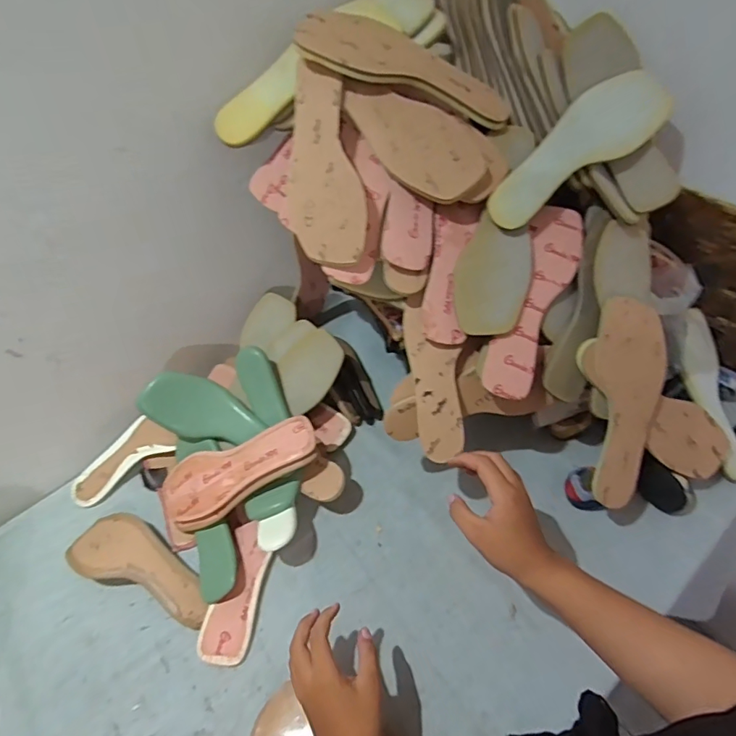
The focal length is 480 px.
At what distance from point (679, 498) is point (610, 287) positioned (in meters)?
0.276

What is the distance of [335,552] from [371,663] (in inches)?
7.53

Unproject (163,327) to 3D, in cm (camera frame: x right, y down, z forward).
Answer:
(-30.4, -6.0, 72.9)

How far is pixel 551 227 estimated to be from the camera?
1.901 ft

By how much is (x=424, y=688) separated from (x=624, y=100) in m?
0.686

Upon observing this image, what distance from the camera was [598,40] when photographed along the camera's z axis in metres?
0.571

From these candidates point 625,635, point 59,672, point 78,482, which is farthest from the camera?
point 78,482

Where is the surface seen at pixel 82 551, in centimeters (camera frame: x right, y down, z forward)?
(-37.9, 24.4, 65.6)

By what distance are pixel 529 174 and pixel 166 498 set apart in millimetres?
633

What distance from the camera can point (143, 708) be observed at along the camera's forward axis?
56.6cm

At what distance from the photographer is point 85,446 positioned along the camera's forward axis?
2.371 ft

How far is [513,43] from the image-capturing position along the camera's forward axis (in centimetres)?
56.3

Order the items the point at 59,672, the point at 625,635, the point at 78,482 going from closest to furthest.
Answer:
the point at 625,635 < the point at 59,672 < the point at 78,482

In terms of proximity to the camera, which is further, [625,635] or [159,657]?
[159,657]

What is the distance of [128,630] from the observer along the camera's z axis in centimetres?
61.7

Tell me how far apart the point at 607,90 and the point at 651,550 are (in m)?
0.547

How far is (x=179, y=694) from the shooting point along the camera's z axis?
0.569m

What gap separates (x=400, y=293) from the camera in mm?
569

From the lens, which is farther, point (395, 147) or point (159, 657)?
point (159, 657)

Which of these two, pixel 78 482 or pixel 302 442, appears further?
pixel 78 482

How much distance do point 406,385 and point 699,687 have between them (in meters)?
0.376

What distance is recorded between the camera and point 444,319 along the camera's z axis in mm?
563

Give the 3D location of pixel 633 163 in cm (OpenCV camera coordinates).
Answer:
(31.9, -24.6, 57.4)
